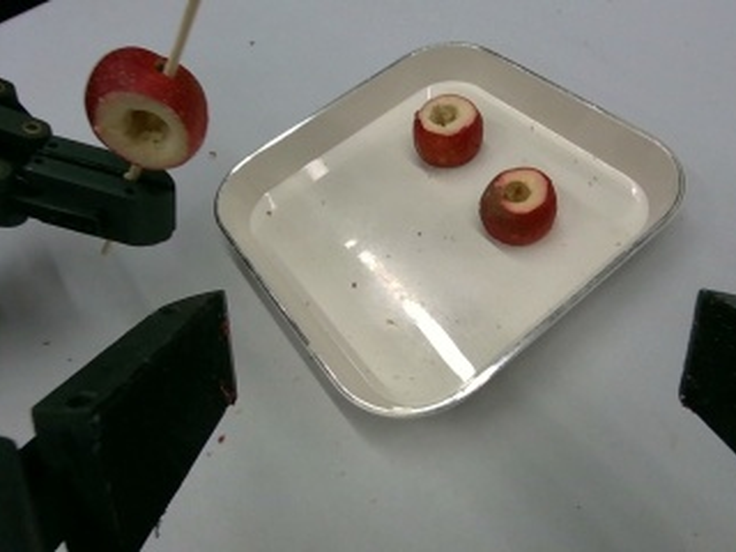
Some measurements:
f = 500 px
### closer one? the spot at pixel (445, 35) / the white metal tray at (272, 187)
the white metal tray at (272, 187)

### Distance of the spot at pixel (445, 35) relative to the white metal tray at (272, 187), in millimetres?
around 137 millimetres

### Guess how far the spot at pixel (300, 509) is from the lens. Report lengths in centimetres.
around 16.0 centimetres

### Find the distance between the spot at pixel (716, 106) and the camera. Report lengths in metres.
around 0.205 metres

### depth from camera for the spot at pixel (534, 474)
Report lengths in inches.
around 5.8 inches

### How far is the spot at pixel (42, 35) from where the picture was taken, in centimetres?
around 40.4 centimetres

